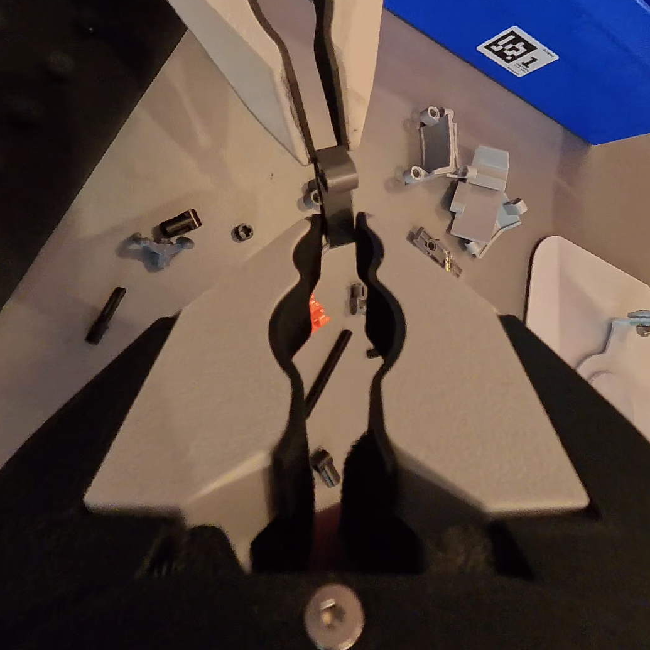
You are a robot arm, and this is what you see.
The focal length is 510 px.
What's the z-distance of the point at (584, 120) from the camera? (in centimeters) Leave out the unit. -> 34.1
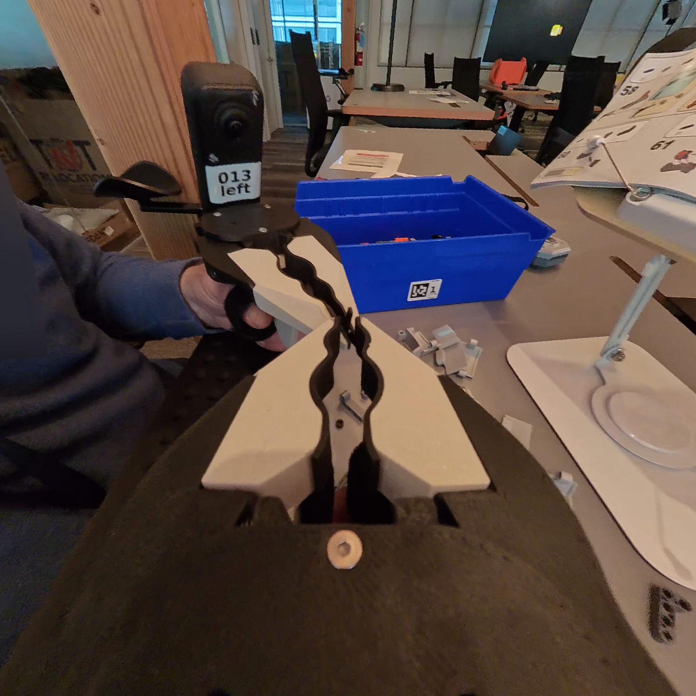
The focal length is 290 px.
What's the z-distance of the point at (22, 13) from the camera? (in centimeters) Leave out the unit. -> 170.9
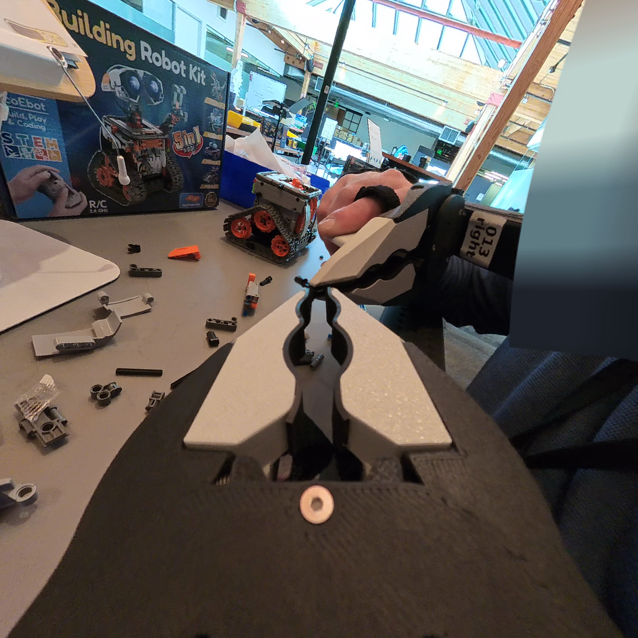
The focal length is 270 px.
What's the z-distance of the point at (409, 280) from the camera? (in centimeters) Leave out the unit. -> 21.1
